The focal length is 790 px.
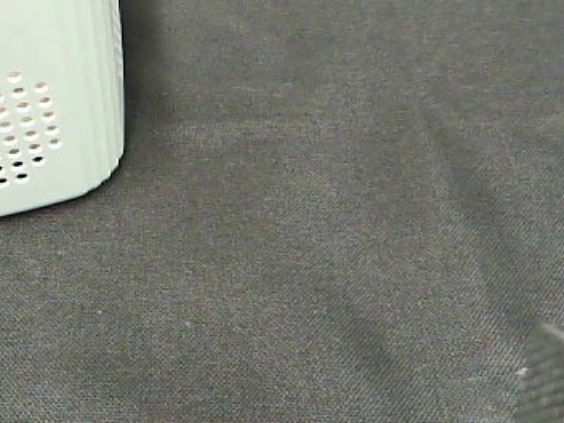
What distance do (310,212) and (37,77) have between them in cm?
17.0

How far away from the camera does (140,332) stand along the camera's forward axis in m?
0.395

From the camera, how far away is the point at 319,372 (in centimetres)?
38.8

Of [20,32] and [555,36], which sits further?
[555,36]

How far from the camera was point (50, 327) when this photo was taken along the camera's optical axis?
39.3 centimetres

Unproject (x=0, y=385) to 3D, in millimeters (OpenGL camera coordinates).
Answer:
(-134, -83, -374)

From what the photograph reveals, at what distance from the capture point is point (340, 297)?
1.360ft

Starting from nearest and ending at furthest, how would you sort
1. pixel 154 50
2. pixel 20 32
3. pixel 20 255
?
pixel 20 32 → pixel 20 255 → pixel 154 50

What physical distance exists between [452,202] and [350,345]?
0.111 meters

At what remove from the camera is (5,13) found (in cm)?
31.5

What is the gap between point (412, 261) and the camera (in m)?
0.430

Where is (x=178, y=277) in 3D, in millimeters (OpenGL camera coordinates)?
(-54, -35, -415)

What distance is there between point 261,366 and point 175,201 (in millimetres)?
110

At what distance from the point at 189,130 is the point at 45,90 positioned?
0.130 metres

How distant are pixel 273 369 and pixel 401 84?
216mm

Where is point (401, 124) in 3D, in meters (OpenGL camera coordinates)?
(0.073, 0.054, -0.491)

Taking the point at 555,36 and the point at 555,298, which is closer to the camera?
the point at 555,298

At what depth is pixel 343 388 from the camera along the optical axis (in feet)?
1.262

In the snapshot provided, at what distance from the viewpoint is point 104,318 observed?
0.398 metres

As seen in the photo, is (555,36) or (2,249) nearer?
(2,249)

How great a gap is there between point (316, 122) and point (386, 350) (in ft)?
0.507

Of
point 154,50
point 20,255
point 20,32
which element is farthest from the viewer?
point 154,50

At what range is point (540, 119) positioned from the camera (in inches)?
19.62
